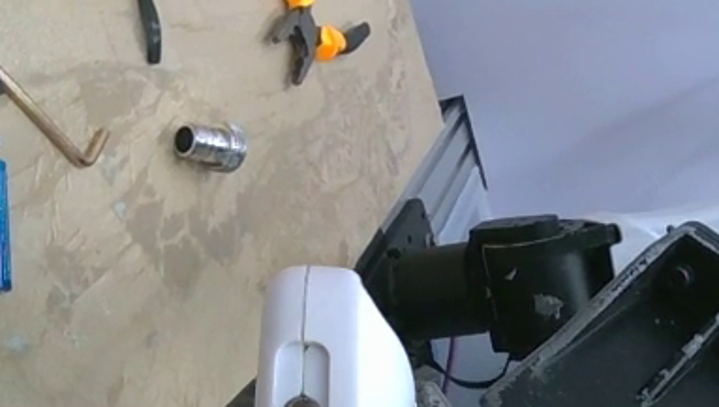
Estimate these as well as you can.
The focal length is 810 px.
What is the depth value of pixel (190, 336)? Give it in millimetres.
349 mm
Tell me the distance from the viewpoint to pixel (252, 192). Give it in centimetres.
41.8 cm
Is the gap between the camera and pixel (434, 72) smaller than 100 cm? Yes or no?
yes
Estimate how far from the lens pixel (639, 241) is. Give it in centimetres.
47.6 cm
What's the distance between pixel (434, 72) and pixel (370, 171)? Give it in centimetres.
25.3 cm
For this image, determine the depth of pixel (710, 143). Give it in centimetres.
73.9 cm
